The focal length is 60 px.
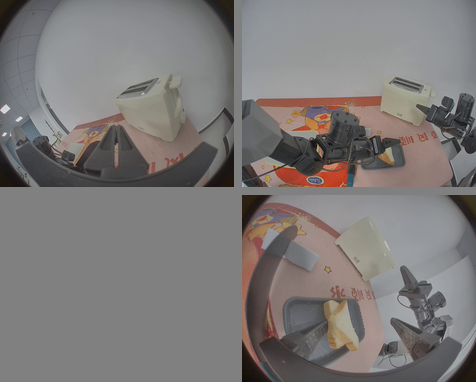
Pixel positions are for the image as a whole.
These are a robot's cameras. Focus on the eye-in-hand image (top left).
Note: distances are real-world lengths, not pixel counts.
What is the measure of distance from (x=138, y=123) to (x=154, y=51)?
34.3 cm

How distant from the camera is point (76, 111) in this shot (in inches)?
26.61

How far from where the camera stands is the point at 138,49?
10.98 inches

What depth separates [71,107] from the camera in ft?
2.261

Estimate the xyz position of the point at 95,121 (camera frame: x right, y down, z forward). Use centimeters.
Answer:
(-22.8, 29.1, 61.2)

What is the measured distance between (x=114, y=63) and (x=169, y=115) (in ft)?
1.160

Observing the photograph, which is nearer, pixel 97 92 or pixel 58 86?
pixel 97 92

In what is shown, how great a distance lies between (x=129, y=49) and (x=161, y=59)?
0.576 feet

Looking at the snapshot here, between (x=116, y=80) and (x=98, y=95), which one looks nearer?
(x=116, y=80)

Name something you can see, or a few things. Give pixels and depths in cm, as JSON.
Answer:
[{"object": "cream toaster", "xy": [151, 109], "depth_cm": 12.2}]

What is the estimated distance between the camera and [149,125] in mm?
151

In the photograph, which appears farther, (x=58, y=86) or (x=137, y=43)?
(x=58, y=86)

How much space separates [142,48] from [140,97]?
29.0cm

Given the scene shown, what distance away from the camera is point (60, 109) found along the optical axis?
885 mm

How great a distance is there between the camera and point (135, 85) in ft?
0.839

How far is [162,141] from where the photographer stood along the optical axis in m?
0.136

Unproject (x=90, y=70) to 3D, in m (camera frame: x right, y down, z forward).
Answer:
(-0.184, -0.164, 0.413)

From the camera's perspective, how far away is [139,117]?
16.9 centimetres
